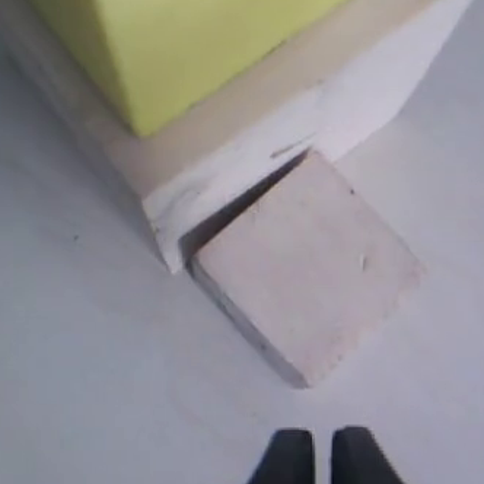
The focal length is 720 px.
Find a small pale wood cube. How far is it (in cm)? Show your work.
Pixel: (308, 270)
Endpoints: (249, 209), (365, 333)
Size in pixels = √((365 − 249)² + (333 − 209)²) = 170 px
Real size ≈ 3.8 cm
Depth = focal length × real size / size in pixels = 720 × 3.8 / 170 = 16.1 cm
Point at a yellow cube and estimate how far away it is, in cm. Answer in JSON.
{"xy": [162, 32], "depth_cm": 9.2}
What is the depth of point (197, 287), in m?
0.197
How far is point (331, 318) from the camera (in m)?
0.160
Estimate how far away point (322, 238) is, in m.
0.162
